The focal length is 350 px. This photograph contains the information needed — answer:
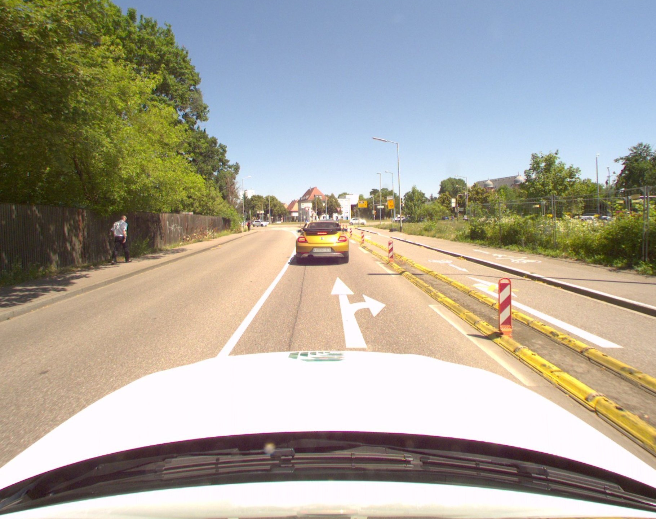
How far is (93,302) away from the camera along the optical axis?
22.9 ft

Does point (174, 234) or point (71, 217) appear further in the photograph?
point (174, 234)

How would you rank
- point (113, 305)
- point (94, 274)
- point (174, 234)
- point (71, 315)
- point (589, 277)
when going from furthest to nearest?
1. point (174, 234)
2. point (94, 274)
3. point (589, 277)
4. point (113, 305)
5. point (71, 315)

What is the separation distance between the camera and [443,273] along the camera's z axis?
31.9 feet

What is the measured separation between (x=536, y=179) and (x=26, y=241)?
84.5 feet

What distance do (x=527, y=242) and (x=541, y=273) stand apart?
5651 mm

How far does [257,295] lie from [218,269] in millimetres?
4704

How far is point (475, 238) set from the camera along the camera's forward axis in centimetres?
1872

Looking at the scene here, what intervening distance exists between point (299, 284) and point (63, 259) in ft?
27.7

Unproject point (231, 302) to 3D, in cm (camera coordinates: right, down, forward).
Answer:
(-185, 79, 669)

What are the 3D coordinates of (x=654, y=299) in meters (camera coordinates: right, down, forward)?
(5.43, 0.63, 6.23)

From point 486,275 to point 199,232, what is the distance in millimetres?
20939

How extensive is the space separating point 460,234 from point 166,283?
1590 cm

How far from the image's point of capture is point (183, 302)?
6.76m

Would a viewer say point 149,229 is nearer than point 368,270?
No

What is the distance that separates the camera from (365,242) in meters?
21.3

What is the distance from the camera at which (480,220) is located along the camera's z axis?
1834 cm

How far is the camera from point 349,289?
25.0ft

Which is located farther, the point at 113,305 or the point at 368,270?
the point at 368,270

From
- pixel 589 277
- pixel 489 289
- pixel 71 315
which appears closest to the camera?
pixel 71 315

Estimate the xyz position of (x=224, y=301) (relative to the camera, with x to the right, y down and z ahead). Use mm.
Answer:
(-2015, 775, 6742)

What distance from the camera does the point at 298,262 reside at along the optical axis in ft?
38.0

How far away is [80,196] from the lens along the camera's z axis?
12031 mm
